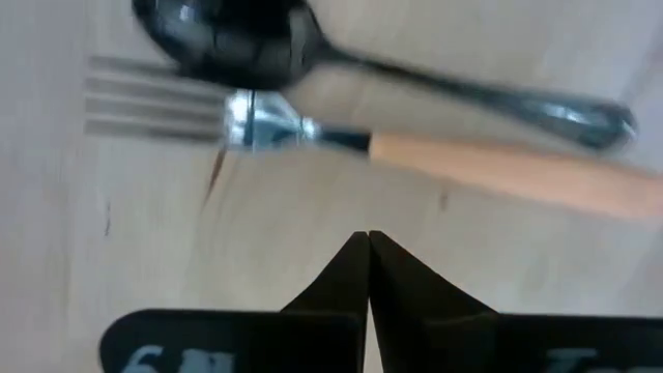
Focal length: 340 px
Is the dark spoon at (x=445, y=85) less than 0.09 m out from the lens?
No
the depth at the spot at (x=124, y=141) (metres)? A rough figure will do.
0.12 m
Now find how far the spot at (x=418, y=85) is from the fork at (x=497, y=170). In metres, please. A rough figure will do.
0.05 m
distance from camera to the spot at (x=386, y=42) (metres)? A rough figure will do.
0.12 m
